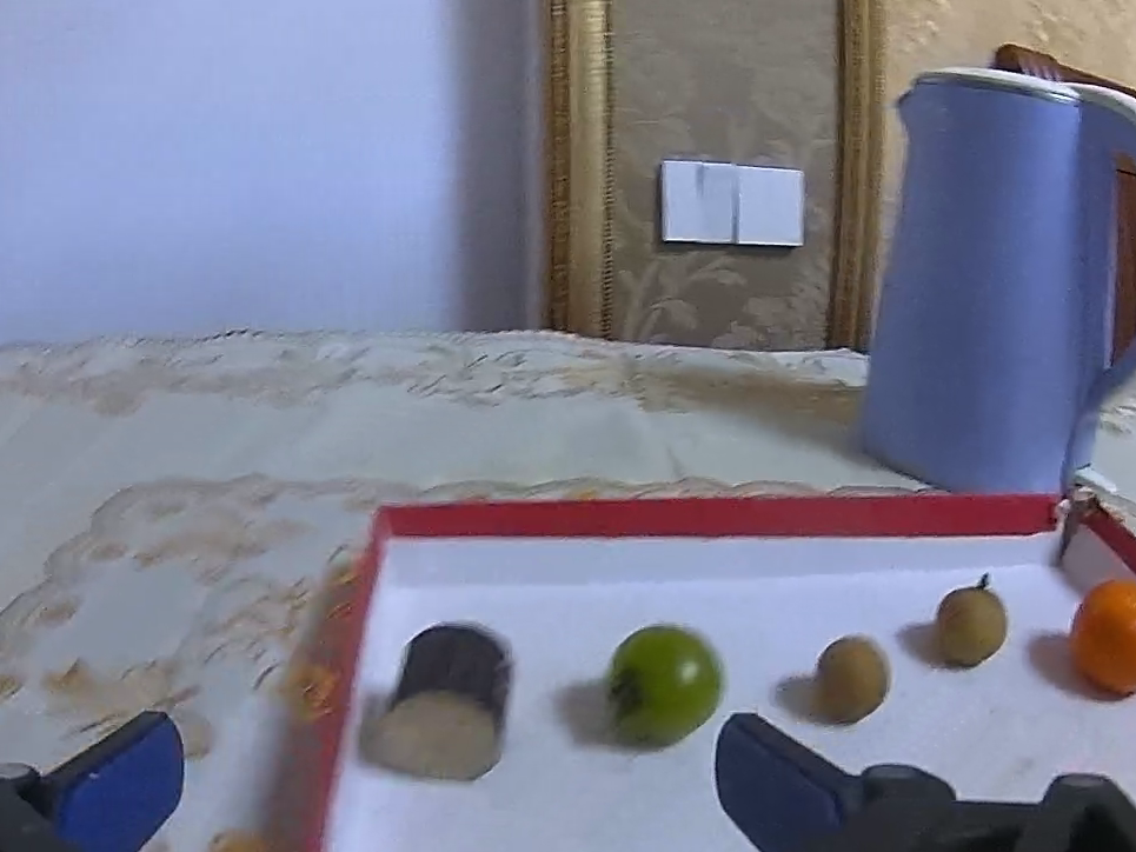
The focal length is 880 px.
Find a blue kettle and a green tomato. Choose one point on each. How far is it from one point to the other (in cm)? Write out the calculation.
Blue kettle: at (995, 378), depth ≈ 39.7 cm
Green tomato: at (662, 680), depth ≈ 24.5 cm
Gap across the image ≈ 25.7 cm
Depth gap = 39.7 - 24.5 = 15.2 cm
Total distance = sqrt(gap across the image^2 + depth gap^2) = sqrt(25.7^2 + 15.2^2) = 29.9 cm
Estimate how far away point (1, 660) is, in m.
0.299
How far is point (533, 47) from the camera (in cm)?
85.1
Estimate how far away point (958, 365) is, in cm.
40.9
